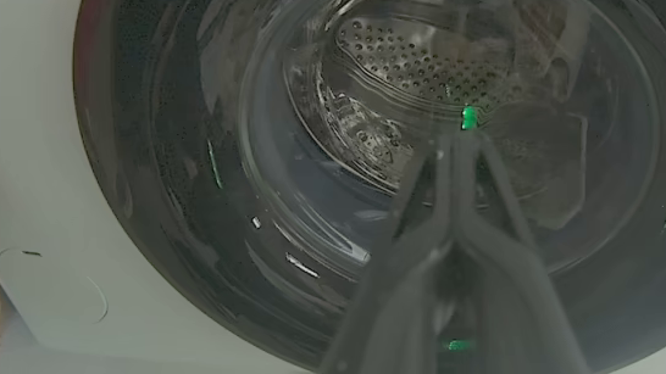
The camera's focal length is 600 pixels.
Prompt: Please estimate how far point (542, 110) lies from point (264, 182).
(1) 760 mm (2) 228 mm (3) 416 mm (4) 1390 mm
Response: (2) 228 mm

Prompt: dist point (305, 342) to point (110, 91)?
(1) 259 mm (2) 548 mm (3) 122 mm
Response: (1) 259 mm

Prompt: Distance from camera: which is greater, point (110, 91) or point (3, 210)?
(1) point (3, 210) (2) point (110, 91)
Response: (1) point (3, 210)

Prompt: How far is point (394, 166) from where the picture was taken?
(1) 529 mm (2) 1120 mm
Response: (1) 529 mm

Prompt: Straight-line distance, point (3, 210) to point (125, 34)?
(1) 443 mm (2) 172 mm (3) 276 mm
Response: (3) 276 mm

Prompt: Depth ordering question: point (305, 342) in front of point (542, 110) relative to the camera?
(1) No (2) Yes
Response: (1) No

